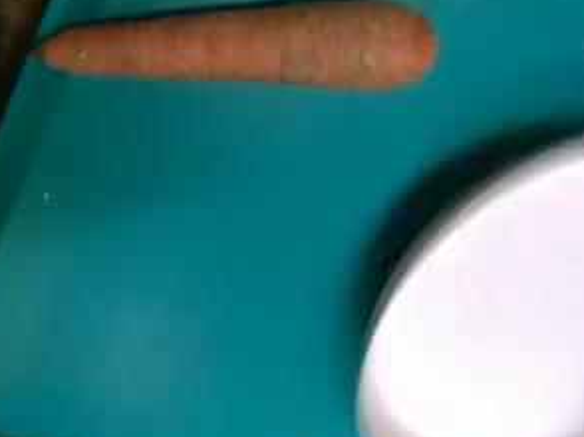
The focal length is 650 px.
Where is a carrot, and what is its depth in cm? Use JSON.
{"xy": [334, 42], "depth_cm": 20.0}
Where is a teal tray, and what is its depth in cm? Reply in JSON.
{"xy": [146, 326], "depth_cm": 27.2}
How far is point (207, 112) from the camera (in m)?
0.234
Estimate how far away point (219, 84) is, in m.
0.230
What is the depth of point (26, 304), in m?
0.262
